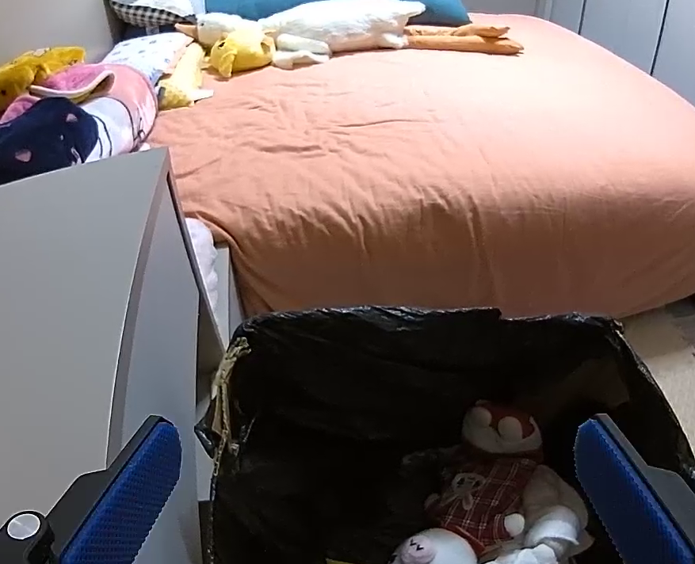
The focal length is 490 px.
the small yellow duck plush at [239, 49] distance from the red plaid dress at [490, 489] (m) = 1.37
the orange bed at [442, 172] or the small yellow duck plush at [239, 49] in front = orange bed
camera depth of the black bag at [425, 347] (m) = 0.36
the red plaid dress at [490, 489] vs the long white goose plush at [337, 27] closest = red plaid dress
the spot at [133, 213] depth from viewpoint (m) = 0.35
